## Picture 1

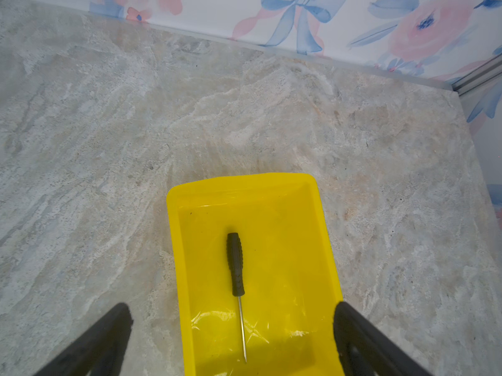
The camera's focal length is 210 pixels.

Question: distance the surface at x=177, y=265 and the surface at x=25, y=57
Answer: 33.5 cm.

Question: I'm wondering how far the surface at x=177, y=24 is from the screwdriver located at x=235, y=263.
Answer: 38.2 cm.

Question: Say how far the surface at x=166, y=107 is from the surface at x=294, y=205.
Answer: 23.0 cm.

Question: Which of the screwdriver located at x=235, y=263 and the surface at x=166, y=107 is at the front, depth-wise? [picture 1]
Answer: The screwdriver located at x=235, y=263.

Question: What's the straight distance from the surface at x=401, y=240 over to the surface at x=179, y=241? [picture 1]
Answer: 38.6 cm.

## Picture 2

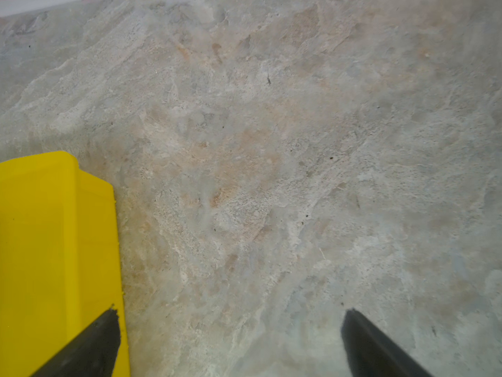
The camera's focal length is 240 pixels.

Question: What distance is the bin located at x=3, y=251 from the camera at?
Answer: 24.3 cm.

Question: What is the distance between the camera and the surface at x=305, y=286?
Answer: 23.3 cm.

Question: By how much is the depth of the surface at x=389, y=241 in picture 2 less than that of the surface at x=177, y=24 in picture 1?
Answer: 11.9 cm.

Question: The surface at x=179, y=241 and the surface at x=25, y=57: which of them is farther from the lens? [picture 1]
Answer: The surface at x=25, y=57.

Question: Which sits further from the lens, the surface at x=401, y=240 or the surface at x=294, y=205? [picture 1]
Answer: The surface at x=401, y=240.

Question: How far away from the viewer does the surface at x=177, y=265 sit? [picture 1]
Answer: 19.4 cm.

